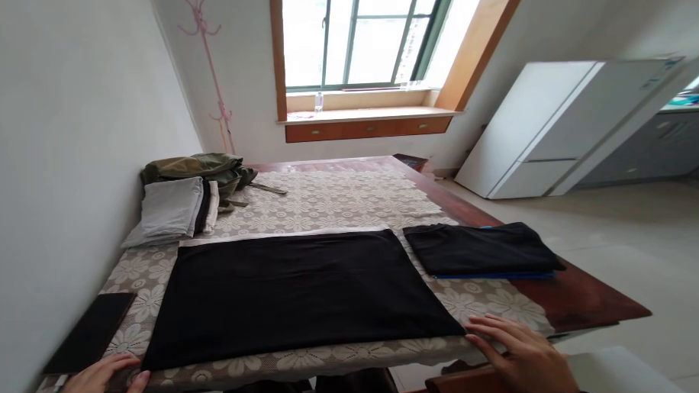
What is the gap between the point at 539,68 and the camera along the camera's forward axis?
2.02 m

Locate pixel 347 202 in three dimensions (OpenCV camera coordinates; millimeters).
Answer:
(-13, 27, 802)

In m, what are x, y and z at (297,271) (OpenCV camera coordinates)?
(-0.109, 0.209, 0.472)

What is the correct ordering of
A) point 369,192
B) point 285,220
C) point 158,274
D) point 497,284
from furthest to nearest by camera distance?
point 369,192 > point 285,220 > point 497,284 > point 158,274

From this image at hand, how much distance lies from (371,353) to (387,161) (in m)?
1.02

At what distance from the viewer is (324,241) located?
1.871 feet

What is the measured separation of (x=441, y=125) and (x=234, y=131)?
1914mm

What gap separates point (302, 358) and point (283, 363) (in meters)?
0.03

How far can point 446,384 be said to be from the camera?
57.0cm

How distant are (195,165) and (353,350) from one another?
0.77 metres

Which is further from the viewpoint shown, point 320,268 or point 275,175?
point 275,175

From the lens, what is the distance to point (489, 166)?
258.1cm

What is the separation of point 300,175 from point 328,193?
8.38 inches

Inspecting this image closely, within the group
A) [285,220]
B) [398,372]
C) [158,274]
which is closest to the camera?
[158,274]

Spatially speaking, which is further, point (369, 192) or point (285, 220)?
point (369, 192)

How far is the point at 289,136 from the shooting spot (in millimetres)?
2081

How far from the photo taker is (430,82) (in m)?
2.81

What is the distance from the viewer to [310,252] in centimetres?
52.6

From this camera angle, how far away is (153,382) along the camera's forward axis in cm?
24.2

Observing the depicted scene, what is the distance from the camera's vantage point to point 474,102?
8.300ft

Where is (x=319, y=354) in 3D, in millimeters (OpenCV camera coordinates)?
(-43, 331, 333)

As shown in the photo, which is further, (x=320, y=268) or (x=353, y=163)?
(x=353, y=163)

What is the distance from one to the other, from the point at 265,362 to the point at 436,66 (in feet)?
10.97
